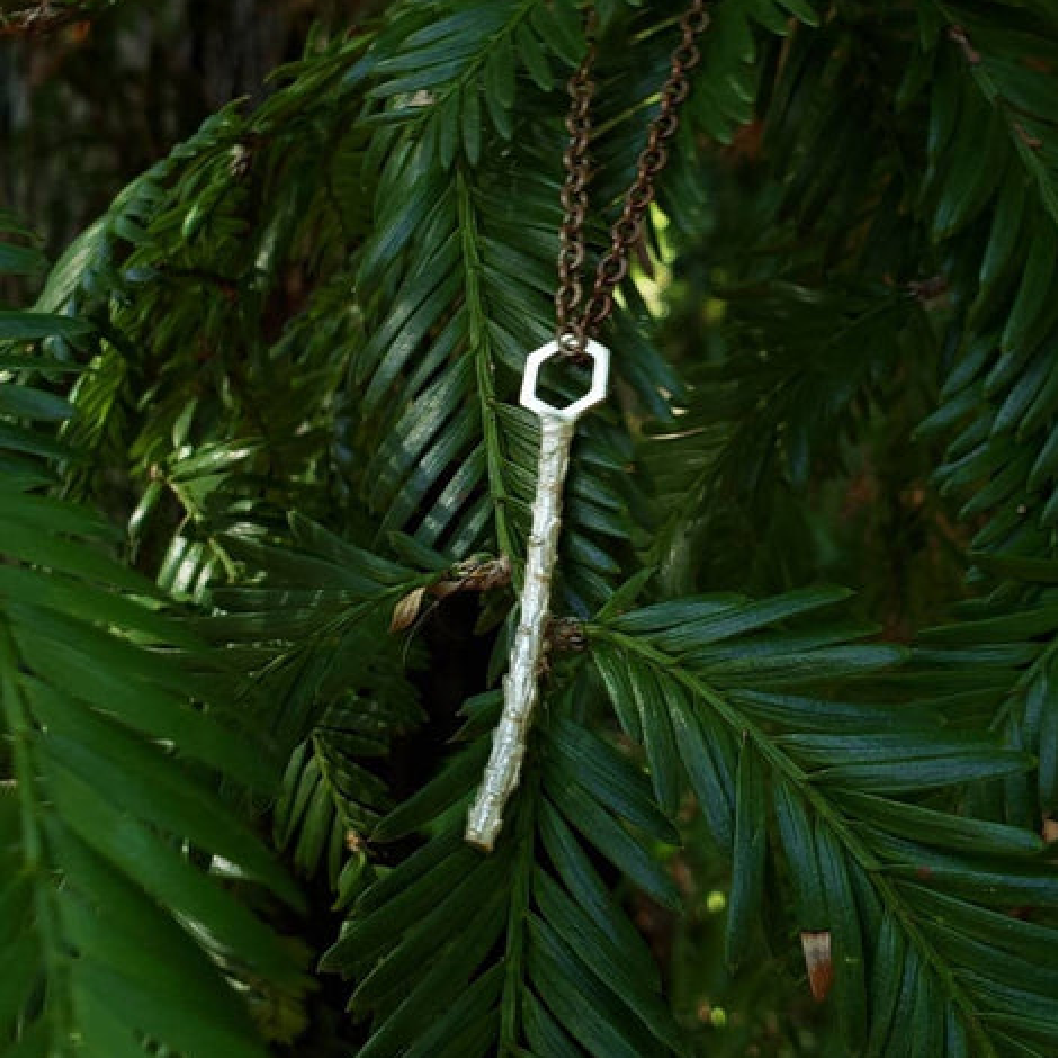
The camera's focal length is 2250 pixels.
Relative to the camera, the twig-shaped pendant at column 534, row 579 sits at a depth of 239 mm.
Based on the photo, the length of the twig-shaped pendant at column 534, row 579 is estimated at 54 mm.
